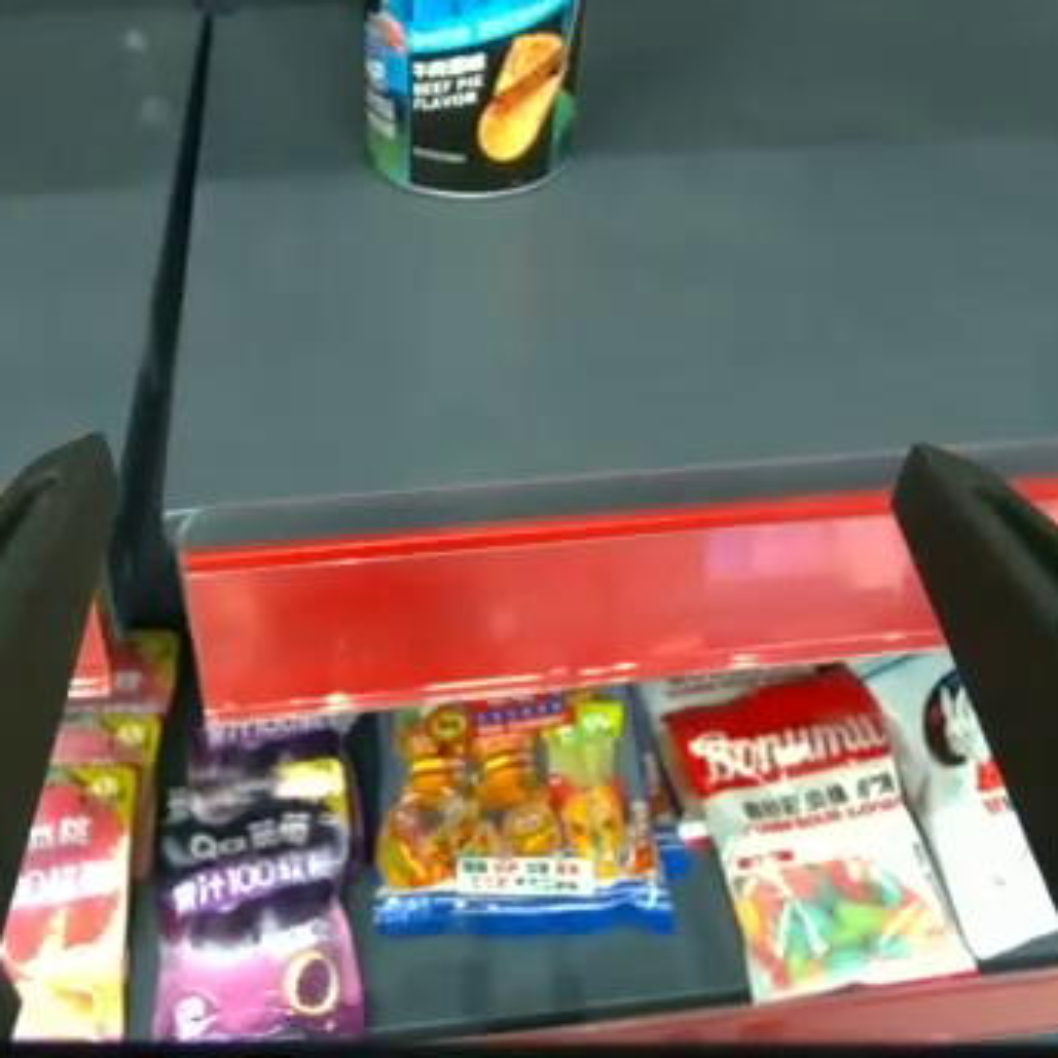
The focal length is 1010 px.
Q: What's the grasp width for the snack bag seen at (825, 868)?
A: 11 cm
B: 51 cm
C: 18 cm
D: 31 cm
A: A: 11 cm
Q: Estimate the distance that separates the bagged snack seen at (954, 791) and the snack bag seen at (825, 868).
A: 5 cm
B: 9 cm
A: B: 9 cm
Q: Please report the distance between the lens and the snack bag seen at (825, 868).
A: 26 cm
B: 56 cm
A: B: 56 cm
